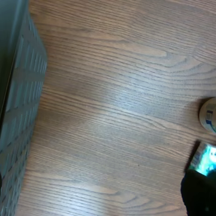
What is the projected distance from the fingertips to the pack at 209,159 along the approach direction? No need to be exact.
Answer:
215 mm in the pointing direction.
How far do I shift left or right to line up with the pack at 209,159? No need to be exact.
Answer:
Estimate: 227 mm right.
